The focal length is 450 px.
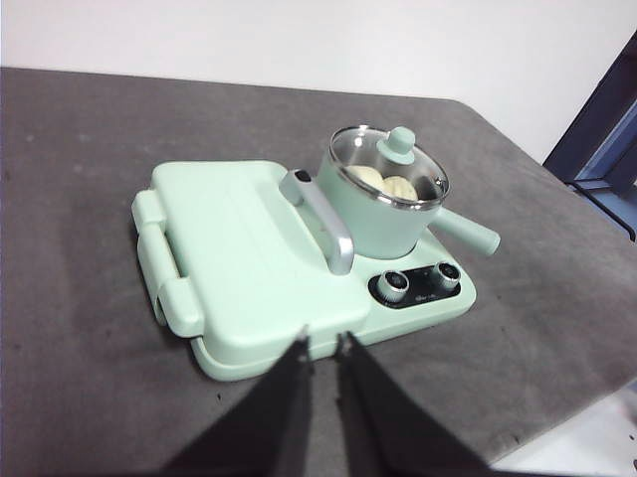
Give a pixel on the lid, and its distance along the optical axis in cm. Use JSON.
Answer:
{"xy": [388, 171], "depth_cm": 52.8}

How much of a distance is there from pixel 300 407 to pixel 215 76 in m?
0.859

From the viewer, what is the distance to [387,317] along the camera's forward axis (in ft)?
1.563

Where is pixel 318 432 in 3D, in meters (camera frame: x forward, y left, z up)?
(0.422, 0.006, -0.181)

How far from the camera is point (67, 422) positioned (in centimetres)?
36.5

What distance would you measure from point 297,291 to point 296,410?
0.331 m

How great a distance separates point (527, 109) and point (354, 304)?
124.0cm

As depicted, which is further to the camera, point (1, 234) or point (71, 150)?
point (71, 150)

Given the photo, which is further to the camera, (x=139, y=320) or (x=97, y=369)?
(x=139, y=320)

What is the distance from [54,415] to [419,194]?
1.387 feet

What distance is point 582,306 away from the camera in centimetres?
70.5

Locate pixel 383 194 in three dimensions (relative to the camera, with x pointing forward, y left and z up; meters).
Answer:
(0.485, -0.062, 0.048)

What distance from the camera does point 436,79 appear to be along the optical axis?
113.6cm

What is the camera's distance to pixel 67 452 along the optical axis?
35.0 centimetres

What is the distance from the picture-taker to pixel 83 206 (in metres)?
0.536

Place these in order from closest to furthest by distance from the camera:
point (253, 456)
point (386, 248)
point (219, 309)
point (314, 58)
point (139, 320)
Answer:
point (253, 456) → point (219, 309) → point (139, 320) → point (386, 248) → point (314, 58)

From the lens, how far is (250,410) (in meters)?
0.082

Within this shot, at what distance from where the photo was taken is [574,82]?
143.2 cm
